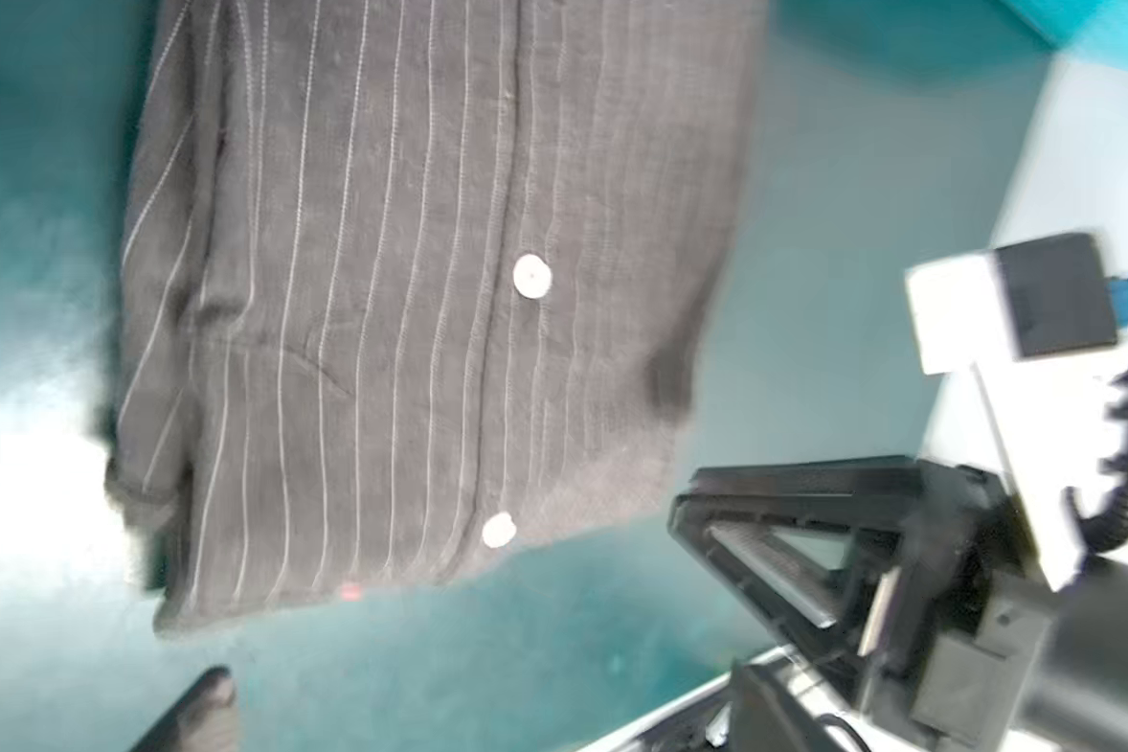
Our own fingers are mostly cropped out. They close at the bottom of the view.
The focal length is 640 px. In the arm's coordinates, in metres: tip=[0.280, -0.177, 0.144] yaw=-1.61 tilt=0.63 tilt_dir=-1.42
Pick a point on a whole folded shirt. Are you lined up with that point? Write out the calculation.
Whole folded shirt: at (427, 238)
Where the gripper would land if lowered vertically: (247, 433)
Offset right in the image ≈ 0.060 m
Offset up in the image ≈ 0.042 m
Image right, in the arm's axes = (cos(yaw), sin(yaw)) = (cos(-1.61), sin(-1.61)) = (-0.039, -0.999)
Image up, in the arm's axes = (-sin(yaw), cos(yaw)) = (0.999, -0.039)
Move = offset right · image right + offset up · image up = 0.060 · (-0.039, -0.999) + 0.042 · (0.999, -0.039) = (0.040, -0.062) m
New position = tip + move = (0.280, -0.177) + (0.040, -0.062) = (0.320, -0.239) m
Distance to move = √(0.040² + (-0.062)²) = 0.074 m
Lined up (within 0.02 m)? 0.074 ≥ 0.02, so no
